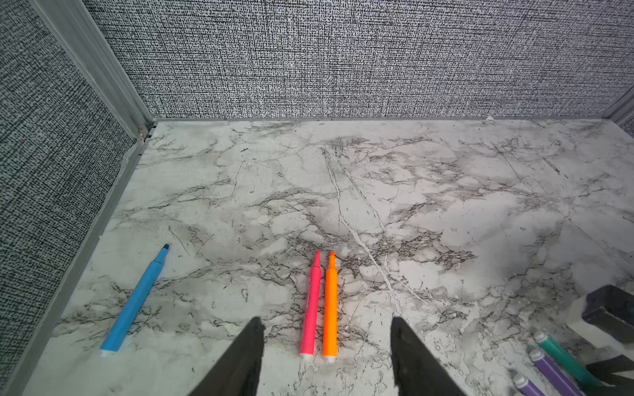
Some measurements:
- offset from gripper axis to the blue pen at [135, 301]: left: 9 in / down: 5 in
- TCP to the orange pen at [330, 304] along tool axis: 5 in
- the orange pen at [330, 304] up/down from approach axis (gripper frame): down: 6 in
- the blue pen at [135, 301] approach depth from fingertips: 5 in
